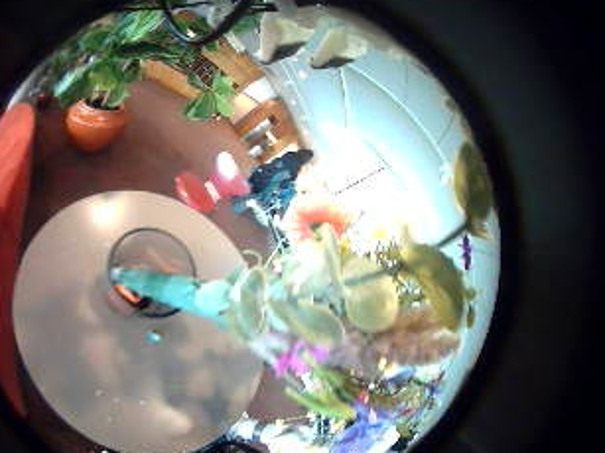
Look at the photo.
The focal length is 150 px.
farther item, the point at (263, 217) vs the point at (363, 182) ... The point at (363, 182).
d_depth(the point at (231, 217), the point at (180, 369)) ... 1.99 meters.
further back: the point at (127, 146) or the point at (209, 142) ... The point at (209, 142).
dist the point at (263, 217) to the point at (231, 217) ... 1.05 meters.
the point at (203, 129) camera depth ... 2.88 meters.
